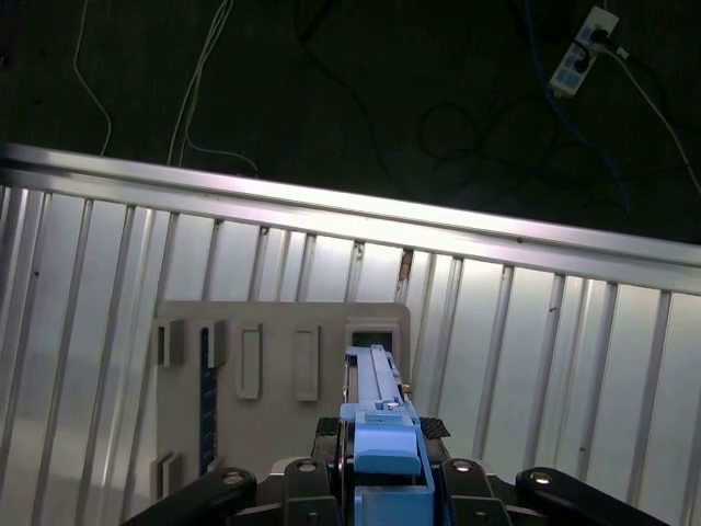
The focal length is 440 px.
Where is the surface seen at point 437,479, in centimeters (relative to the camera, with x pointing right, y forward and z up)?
(2.4, 11.6, -5.6)

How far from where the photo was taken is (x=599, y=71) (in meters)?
1.14

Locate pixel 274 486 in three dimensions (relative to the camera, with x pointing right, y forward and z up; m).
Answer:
(-0.019, 0.109, -0.055)

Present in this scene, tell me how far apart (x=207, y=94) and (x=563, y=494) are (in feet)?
4.46

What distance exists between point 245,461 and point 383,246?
0.681 feet

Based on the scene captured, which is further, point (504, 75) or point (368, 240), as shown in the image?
point (504, 75)

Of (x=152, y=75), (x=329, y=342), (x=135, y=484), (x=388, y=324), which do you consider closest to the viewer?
(x=388, y=324)

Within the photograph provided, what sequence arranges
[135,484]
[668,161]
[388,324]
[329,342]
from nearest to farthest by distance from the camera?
[388,324] < [329,342] < [135,484] < [668,161]

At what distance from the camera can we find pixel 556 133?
114.5 centimetres

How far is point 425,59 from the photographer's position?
3.877 ft

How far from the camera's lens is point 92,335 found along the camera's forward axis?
1.221ft

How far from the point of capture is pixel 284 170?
121.8 cm

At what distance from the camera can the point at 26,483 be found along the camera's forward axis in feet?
1.23

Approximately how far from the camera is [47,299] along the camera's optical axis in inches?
14.85

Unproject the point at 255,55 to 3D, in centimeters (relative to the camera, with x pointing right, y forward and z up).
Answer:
(-26.7, 123.8, 61.4)

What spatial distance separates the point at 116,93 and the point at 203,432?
1298mm

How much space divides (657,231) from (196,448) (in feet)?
4.03

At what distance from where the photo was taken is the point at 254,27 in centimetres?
124.1

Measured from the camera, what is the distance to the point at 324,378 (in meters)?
0.34

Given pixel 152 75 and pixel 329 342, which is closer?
pixel 329 342

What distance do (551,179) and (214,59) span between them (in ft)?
3.30

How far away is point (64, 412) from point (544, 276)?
420 millimetres

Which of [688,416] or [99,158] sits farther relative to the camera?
[99,158]
